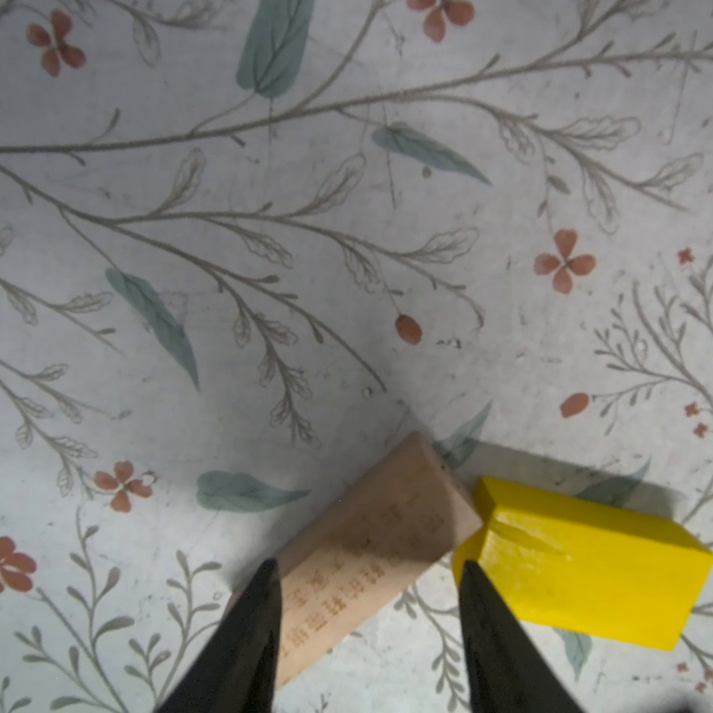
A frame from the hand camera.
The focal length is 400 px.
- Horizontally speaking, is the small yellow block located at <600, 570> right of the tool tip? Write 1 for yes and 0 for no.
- 1
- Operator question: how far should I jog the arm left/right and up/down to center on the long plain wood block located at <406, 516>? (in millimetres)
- 10 mm right, then 9 mm up
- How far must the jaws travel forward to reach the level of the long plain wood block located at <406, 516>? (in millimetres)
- 10 mm
